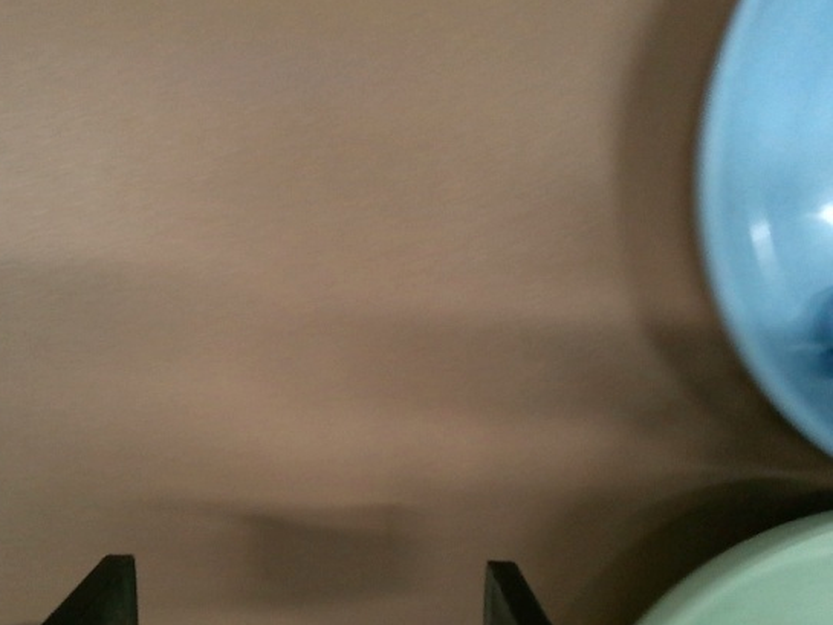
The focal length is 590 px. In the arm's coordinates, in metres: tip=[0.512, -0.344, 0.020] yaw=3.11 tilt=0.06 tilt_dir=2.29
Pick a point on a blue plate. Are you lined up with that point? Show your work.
Blue plate: pixel (766, 136)
Going straight down, the gripper lands at: (313, 546)
Error right in the picture ~ 0.134 m
Error up in the picture ~ 0.124 m
Picture right, in the arm's axes = (cos(yaw), sin(yaw)) = (cos(3.11), sin(3.11)) = (-1.000, 0.032)
Picture up, in the arm's axes = (-sin(yaw), cos(yaw)) = (-0.032, -1.000)
Move = error right * picture right + error up * picture up = 0.134 * (-1.000, 0.032) + 0.124 * (-0.032, -1.000) = (-0.138, -0.120) m
Target = tip + move = (0.512, -0.344) + (-0.138, -0.120) = (0.374, -0.464) m
Length of the move = sqrt((-0.138)**2 + (-0.120)**2) = 0.183 m
Lined up (within 0.02 m)? 0.183 >= 0.02, so no
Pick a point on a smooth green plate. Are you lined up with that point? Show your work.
Smooth green plate: pixel (749, 616)
Going straight down, the gripper lands at: (313, 546)
Error right in the picture ~ 0.145 m
Error up in the picture ~ -0.028 m
Picture right, in the arm's axes = (cos(yaw), sin(yaw)) = (cos(3.11), sin(3.11)) = (-1.000, 0.032)
Picture up, in the arm's axes = (-sin(yaw), cos(yaw)) = (-0.032, -1.000)
Move = error right * picture right + error up * picture up = 0.145 * (-1.000, 0.032) + (-0.028) * (-0.032, -1.000) = (-0.144, 0.033) m
Target = tip + move = (0.512, -0.344) + (-0.144, 0.033) = (0.368, -0.311) m
Length of the move = sqrt((-0.144)**2 + 0.033**2) = 0.148 m
Lined up (within 0.02 m)? 0.148 >= 0.02, so no
